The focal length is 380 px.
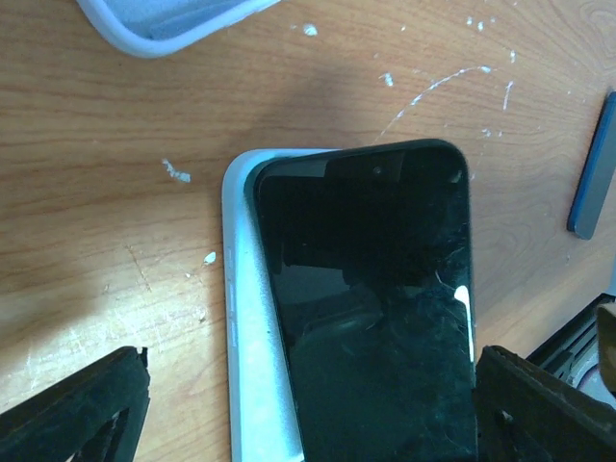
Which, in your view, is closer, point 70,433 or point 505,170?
point 70,433

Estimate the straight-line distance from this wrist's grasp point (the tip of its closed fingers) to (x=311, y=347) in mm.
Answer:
45

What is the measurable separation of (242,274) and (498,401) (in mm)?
82

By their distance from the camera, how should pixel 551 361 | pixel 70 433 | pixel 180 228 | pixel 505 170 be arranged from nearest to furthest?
pixel 70 433 < pixel 180 228 < pixel 505 170 < pixel 551 361

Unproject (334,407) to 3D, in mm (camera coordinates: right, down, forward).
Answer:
(12, 69, 148)

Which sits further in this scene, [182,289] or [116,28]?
[182,289]

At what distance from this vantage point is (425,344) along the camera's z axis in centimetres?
14.1

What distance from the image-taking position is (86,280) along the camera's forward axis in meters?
0.107

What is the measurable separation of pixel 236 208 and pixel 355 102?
0.247 ft

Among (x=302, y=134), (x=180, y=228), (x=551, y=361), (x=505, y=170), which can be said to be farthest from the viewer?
(x=551, y=361)

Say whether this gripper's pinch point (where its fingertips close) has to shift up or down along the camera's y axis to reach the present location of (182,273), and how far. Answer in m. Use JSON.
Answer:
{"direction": "up", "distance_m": 0.021}

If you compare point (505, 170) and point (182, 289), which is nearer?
point (182, 289)

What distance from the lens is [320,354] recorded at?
0.141m

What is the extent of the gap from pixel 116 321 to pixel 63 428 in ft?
0.177

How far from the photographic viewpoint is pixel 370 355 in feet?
0.464

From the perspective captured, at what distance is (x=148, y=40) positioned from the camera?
9.6 centimetres

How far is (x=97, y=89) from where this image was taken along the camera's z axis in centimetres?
10.0

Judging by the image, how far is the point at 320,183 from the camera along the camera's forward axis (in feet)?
0.403

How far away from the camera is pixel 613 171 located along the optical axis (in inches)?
16.30

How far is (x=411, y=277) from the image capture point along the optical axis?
134mm

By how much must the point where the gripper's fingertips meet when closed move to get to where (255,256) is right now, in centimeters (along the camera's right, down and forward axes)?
(-1.8, -2.7, 3.4)

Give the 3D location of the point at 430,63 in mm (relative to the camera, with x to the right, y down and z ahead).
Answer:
(63, -85, 187)

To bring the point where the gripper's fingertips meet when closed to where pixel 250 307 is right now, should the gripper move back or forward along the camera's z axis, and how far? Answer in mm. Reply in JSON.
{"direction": "forward", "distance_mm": 38}

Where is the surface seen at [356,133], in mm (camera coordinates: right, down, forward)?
(23, -43, 164)

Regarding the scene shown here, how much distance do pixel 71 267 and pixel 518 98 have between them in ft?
0.913

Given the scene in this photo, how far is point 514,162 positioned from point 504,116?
0.132 ft

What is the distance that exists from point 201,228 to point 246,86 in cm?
5.1
